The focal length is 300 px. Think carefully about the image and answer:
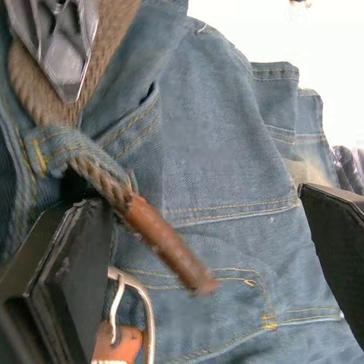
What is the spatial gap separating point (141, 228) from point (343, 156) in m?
0.439

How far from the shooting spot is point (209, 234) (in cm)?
18.6

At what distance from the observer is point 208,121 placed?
21.8 cm

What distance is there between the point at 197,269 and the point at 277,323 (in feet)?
0.504

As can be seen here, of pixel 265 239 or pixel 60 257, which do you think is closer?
pixel 60 257

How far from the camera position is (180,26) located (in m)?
0.181

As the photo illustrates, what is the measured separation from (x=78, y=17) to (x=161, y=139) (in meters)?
0.070

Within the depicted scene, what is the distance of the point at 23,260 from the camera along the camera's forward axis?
62mm

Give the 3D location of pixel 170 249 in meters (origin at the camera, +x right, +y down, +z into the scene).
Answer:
(-0.004, 0.020, 0.091)

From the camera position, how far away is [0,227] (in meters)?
0.092

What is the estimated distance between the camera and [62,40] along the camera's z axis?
0.104 metres

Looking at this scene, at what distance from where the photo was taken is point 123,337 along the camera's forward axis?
0.106 m

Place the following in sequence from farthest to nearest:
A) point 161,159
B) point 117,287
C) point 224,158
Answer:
point 224,158
point 161,159
point 117,287

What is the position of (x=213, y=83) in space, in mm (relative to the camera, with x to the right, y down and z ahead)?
(25, -78, 236)

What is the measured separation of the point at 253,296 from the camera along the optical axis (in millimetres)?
200

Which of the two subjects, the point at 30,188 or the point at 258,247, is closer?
the point at 30,188

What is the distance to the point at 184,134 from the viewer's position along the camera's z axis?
19.2cm

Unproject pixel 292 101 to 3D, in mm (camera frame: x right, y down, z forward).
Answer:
(114, -83, 303)

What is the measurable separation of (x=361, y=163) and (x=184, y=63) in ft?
1.203

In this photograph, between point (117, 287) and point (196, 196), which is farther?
point (196, 196)

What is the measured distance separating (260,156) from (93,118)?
0.163 meters

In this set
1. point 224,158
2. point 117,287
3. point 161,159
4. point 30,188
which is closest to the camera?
point 30,188
